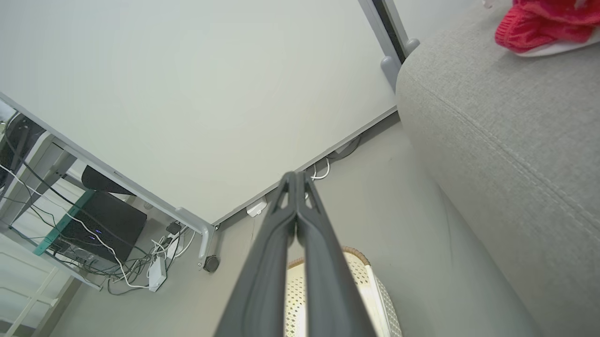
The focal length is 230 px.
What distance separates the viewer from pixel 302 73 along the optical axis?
0.673 metres

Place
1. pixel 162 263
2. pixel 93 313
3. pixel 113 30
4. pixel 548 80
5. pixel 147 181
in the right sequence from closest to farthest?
pixel 548 80
pixel 113 30
pixel 147 181
pixel 162 263
pixel 93 313

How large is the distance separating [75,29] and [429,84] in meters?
0.827

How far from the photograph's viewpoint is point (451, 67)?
294 millimetres

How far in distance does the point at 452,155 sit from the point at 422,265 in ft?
1.055

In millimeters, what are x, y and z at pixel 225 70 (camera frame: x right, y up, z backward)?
(-209, 273, -650)

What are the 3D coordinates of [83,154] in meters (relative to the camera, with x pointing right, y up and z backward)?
(-0.750, 0.039, -0.769)

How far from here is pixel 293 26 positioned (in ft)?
1.965

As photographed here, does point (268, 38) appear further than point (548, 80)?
Yes

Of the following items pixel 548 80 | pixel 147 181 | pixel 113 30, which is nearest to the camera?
pixel 548 80

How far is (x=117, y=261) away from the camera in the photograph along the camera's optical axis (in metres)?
1.562

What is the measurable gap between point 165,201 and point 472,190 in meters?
1.009

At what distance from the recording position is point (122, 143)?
0.757 metres

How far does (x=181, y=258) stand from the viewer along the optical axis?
3.874 ft

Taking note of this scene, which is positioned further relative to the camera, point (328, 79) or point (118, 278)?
point (118, 278)

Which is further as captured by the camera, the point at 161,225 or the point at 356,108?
the point at 161,225

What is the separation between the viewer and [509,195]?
196 millimetres

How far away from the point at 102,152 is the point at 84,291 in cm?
196.8

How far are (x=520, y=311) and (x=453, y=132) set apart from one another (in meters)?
0.341

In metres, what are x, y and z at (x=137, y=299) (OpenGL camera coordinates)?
(-0.870, -0.726, -1.194)

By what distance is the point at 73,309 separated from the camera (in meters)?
1.767

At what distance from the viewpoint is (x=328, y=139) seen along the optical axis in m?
0.818

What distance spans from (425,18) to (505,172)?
1.989 ft
